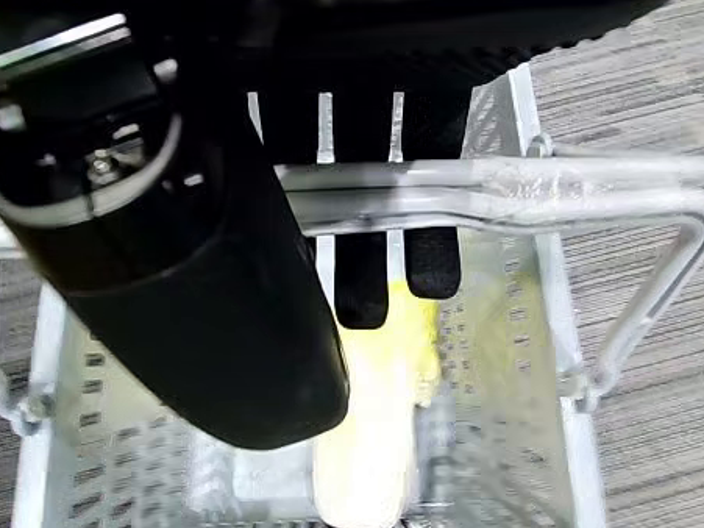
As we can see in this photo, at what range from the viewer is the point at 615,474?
1.879 feet

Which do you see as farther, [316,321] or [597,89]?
[597,89]

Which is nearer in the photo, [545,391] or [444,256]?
[444,256]

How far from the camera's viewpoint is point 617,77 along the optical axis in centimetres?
75.5

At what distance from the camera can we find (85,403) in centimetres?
23.4

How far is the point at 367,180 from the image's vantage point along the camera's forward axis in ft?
0.319

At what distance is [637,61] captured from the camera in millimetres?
765

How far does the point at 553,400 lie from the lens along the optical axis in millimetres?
228

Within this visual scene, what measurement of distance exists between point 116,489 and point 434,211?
248 millimetres

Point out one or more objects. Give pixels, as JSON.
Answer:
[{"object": "basket", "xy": [542, 441]}, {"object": "white handle", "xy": [565, 191]}]

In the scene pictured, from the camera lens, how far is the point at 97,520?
0.238 meters

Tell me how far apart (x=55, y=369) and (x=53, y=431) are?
2.9 centimetres

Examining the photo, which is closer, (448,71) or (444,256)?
(448,71)

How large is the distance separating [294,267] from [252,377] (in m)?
0.019

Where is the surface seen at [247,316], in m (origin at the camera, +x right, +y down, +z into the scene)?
(-0.015, 0.007, 0.067)

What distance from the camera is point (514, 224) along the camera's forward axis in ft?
0.338

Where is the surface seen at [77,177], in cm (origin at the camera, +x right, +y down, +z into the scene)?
(-3.1, -1.0, 5.2)

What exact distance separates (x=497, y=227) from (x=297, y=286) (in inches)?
2.03
